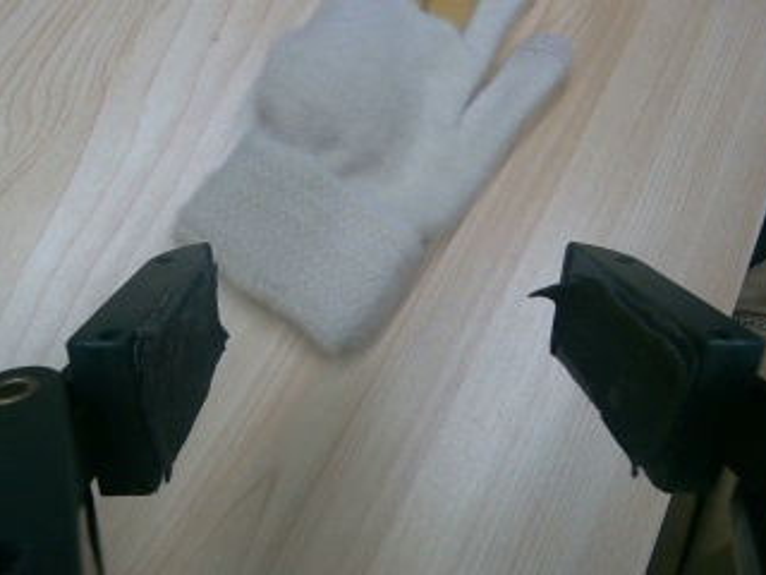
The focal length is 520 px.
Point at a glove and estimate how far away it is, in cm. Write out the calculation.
Position in the image: (372, 149)
Edges: (267, 60), (466, 205)
Size in the image = sqrt((466 - 267)**2 + (205 - 60)**2) = 246 px
Actual size ~ 8.9 cm
Depth = focal length * actual size / size in the image = 520 * 8.9 / 246 = 18.8 cm
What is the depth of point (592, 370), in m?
0.093
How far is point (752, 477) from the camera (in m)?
0.068
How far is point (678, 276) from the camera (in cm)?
20.0
